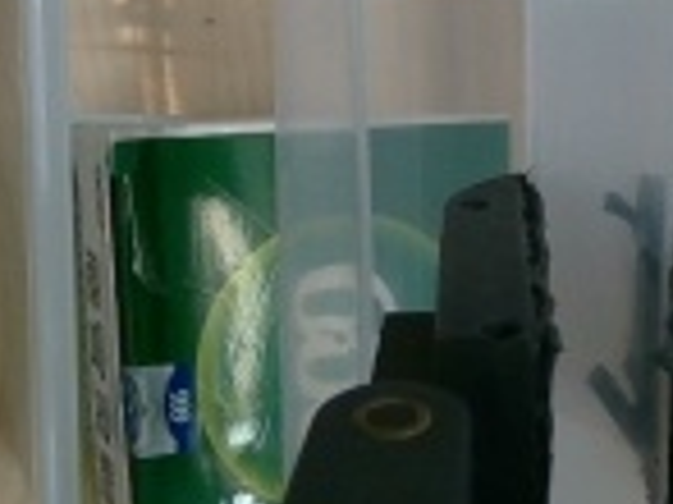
Locate the green packet and estimate the distance from the camera (cm).
(235,336), 17.0 cm
